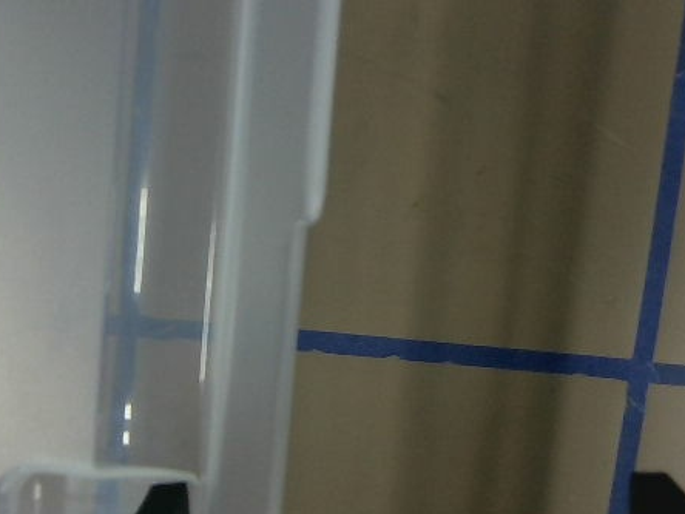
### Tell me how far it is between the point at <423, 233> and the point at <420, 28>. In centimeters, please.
About 8.9 centimeters.

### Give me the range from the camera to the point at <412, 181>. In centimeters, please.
Close to 31.7 centimeters.

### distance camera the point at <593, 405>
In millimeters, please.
Its depth is about 335 millimeters.

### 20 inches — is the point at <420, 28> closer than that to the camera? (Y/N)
Y

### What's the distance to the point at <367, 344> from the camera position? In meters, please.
That's 0.328 meters.

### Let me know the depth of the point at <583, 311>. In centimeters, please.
About 32.8 centimeters.

